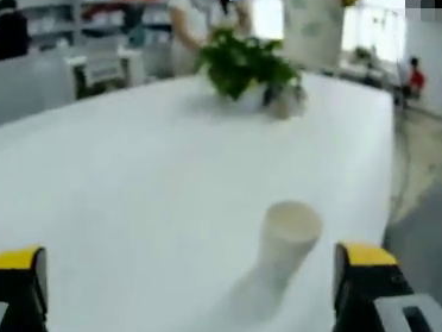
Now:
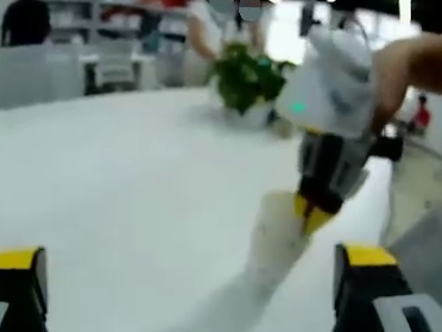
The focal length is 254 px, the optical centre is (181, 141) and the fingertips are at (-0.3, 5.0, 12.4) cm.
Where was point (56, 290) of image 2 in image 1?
[57, 292]
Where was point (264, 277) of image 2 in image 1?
[274, 269]
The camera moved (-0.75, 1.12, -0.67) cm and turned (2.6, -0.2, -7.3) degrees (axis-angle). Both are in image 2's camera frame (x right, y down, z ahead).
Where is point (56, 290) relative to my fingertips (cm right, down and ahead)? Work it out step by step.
Match in image 1: (57, 292)
Lens distortion: too large to triangulate
Estimated depth ~ 25.4 cm
Right of the camera ~ -15.9 cm
Down from the camera ~ 19.1 cm
From the fingertips = (right, down, depth) - fingertips = (-15.9, 19.1, 25.4) - (-0.3, 5.0, 12.4) = (-15.6, 14.1, 13.0) cm
Would closing now pinch that exact spot? no
